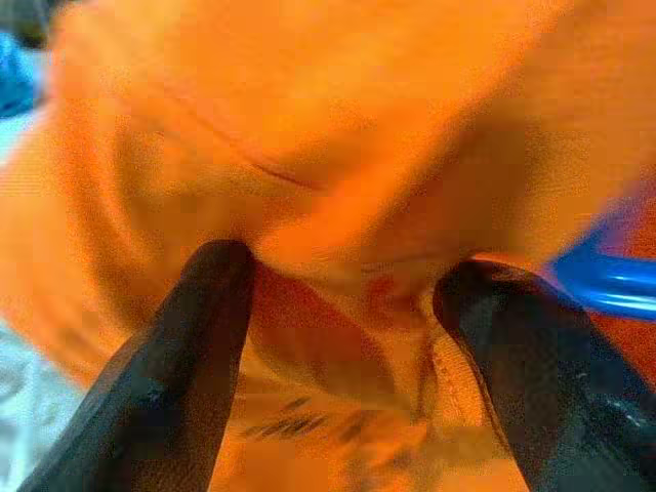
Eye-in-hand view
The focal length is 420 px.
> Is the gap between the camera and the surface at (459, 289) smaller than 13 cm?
yes
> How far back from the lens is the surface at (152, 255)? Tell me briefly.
The depth at the surface at (152, 255) is 9.6 cm.
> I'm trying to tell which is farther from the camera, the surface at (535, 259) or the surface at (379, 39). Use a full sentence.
Of the surface at (535, 259) and the surface at (379, 39), the one farther from the camera is the surface at (535, 259).
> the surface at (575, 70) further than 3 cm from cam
yes
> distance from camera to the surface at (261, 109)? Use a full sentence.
From the lens, the surface at (261, 109) is about 7.1 cm away.
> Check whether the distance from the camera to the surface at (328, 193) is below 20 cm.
yes
